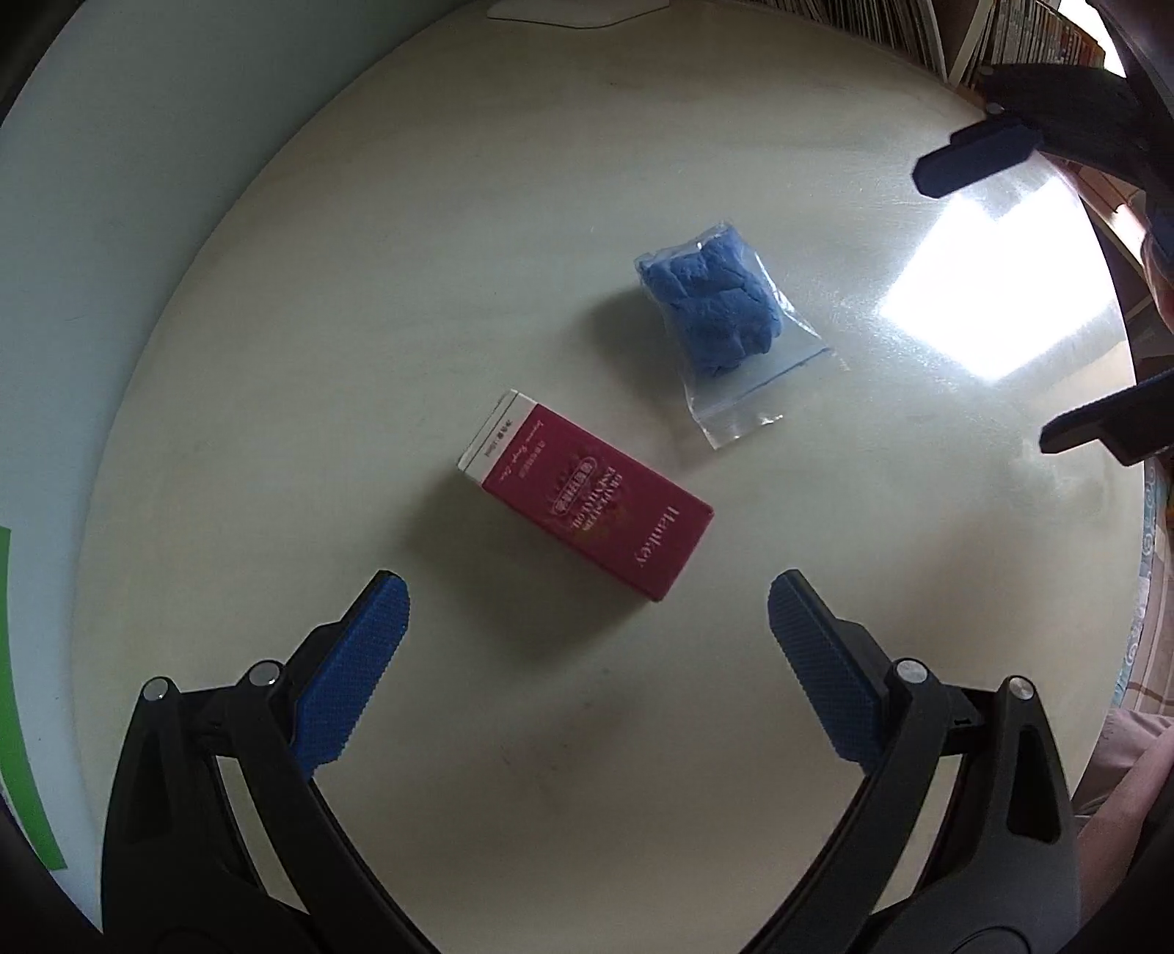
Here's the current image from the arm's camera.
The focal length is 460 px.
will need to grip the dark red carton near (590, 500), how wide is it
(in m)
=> 0.027 m
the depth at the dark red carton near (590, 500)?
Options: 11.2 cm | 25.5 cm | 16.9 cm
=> 11.2 cm
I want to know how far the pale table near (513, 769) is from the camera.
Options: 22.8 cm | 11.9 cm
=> 11.9 cm
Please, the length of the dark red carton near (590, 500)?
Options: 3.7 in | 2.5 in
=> 2.5 in
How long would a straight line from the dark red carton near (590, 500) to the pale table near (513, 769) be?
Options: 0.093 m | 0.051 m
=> 0.093 m
